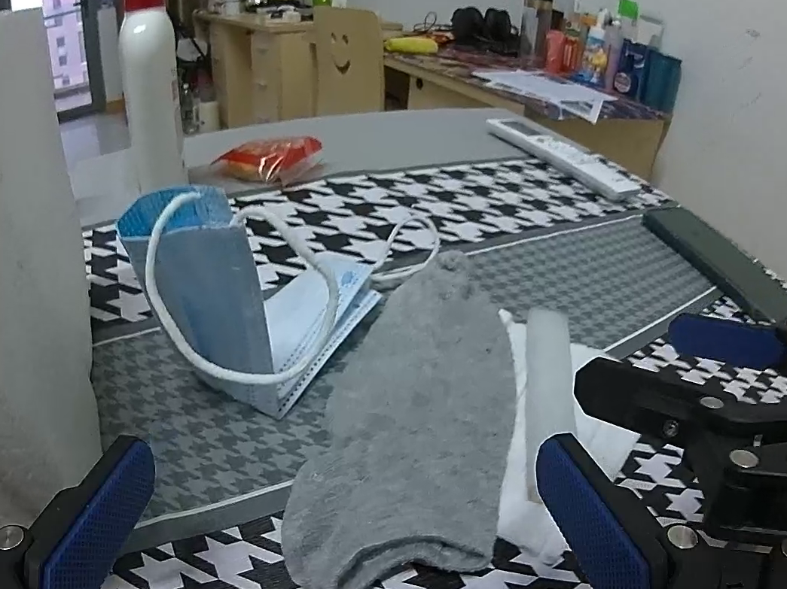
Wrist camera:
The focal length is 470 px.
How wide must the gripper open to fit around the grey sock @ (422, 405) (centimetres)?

The physical width of the grey sock @ (422, 405) comes out to 7 centimetres.

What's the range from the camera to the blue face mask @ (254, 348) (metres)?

Looking through the camera, the blue face mask @ (254, 348) is about 0.16 metres away.

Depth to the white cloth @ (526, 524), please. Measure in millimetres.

The camera sees the white cloth @ (526, 524) at a depth of 145 millimetres.

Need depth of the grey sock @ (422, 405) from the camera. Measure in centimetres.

The camera is separated from the grey sock @ (422, 405) by 18 centimetres.

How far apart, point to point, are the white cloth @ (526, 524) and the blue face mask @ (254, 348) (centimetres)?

The real-world distance between the white cloth @ (526, 524) and the blue face mask @ (254, 348) is approximately 12 centimetres.

